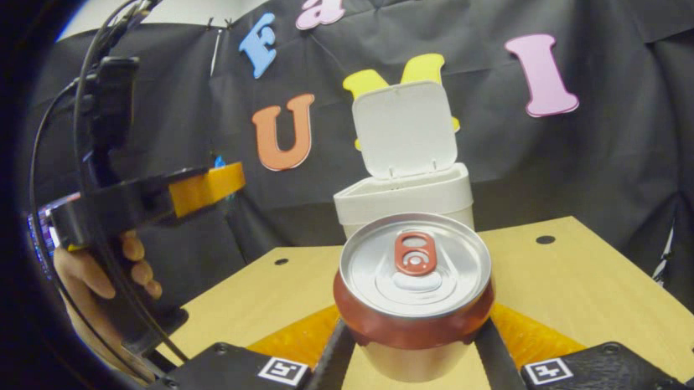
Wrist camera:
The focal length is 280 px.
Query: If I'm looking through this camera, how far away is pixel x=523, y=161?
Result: 63.4 cm
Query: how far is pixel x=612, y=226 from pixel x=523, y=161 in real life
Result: 40.1 cm
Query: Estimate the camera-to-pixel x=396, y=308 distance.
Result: 8.3 cm
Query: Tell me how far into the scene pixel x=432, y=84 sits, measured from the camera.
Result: 44.2 cm
